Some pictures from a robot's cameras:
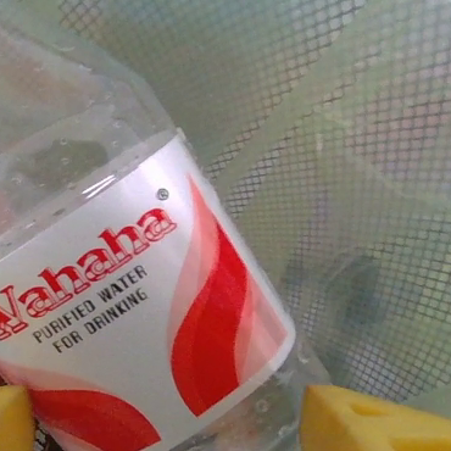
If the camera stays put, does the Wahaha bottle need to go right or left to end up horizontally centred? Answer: Right
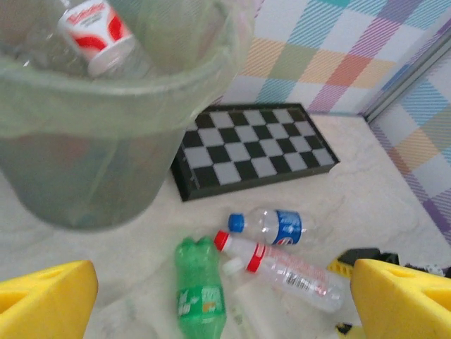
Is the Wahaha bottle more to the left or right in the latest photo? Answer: Right
